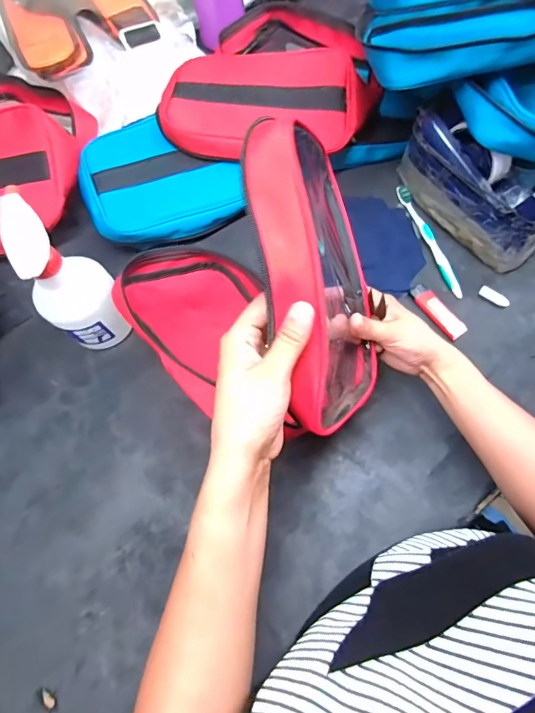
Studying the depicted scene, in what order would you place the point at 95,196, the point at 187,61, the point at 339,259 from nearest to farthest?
the point at 339,259
the point at 95,196
the point at 187,61

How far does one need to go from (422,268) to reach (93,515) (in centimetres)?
47.9

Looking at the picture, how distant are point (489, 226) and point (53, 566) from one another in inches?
23.71

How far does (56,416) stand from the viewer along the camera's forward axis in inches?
20.21

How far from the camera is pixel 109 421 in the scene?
0.50m

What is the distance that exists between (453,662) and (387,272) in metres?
0.41

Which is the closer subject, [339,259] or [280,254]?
[280,254]

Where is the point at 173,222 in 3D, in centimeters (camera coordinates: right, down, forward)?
(-11.7, -17.0, 53.3)

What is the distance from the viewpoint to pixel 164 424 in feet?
1.61

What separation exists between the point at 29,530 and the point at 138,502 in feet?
0.37

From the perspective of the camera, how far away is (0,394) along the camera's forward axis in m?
0.52

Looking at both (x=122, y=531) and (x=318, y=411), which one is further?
(x=122, y=531)

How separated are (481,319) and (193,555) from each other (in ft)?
1.36

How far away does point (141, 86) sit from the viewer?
22.34 inches

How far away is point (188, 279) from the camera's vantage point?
1.683 ft

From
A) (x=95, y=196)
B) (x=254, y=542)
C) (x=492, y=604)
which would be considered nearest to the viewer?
(x=492, y=604)

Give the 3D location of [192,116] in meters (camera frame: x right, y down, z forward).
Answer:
(-0.093, -0.303, 0.521)

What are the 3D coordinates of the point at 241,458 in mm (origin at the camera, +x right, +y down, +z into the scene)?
(-15, 62, 269)

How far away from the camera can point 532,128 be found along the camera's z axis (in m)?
0.39

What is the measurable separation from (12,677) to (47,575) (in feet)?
0.28

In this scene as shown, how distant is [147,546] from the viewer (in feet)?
1.50

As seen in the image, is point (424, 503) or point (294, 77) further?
point (294, 77)

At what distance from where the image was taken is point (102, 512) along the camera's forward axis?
1.525 ft
